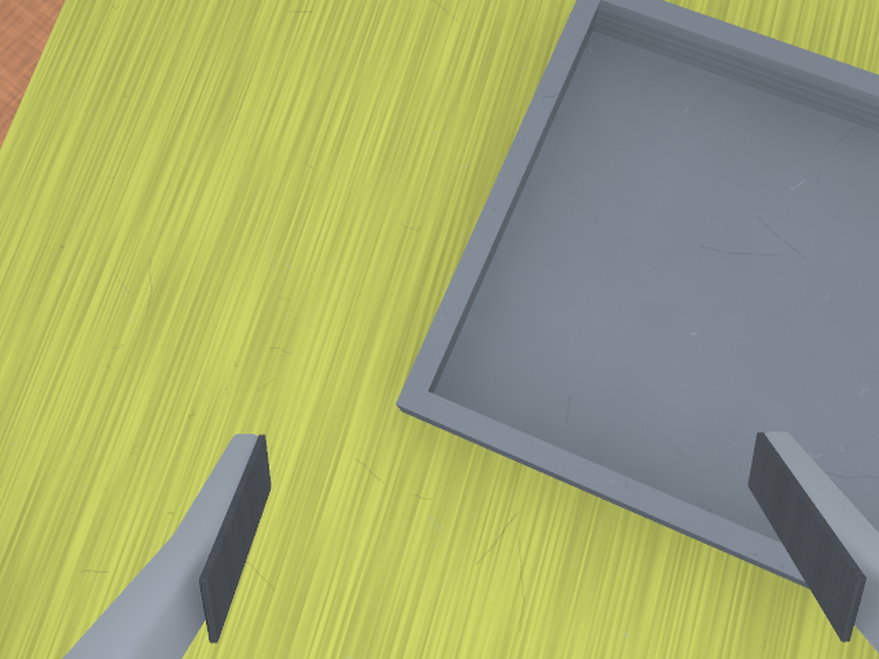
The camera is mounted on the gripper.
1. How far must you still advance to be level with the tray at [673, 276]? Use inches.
5.0
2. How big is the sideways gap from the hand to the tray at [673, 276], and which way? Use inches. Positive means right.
2.5
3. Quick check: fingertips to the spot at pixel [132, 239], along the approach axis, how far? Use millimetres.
145
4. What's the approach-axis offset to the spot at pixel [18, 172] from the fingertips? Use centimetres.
16.1
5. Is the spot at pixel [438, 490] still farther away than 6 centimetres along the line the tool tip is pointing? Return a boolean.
true
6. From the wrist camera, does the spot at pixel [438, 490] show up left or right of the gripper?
left
